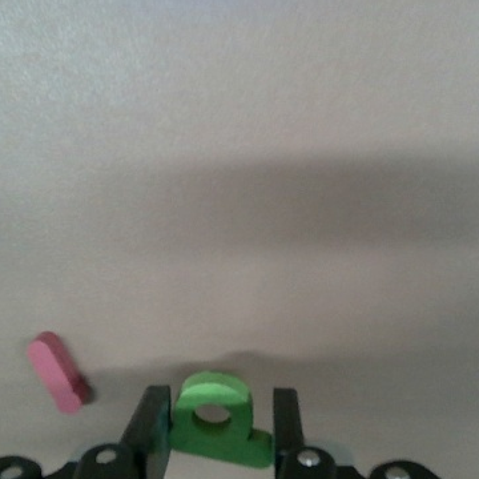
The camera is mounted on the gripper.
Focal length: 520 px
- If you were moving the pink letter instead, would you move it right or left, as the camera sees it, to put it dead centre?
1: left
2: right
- 2
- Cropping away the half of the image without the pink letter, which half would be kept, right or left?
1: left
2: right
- 1
